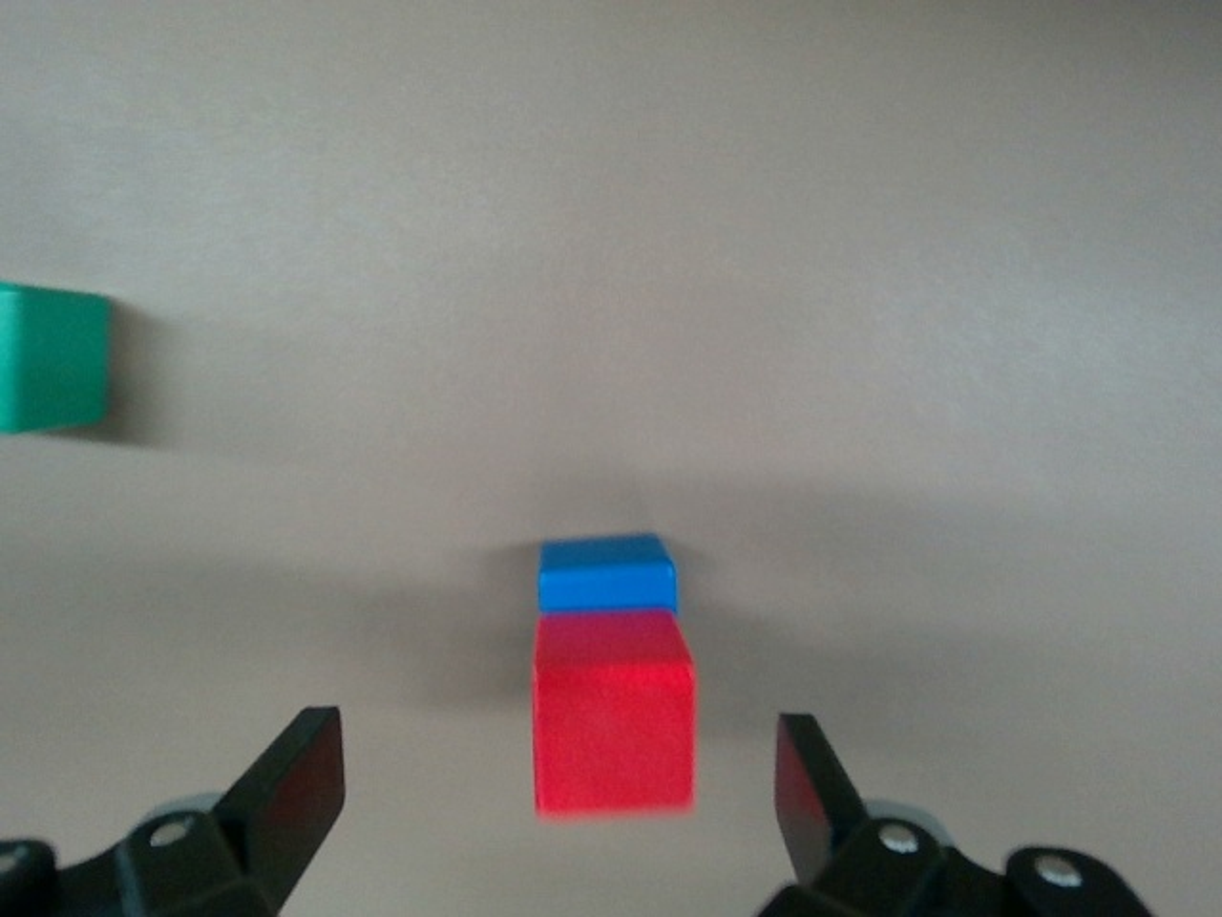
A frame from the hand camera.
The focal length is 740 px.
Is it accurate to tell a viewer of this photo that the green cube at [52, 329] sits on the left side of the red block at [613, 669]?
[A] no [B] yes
B
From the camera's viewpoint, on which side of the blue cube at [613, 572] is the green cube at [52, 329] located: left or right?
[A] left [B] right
A
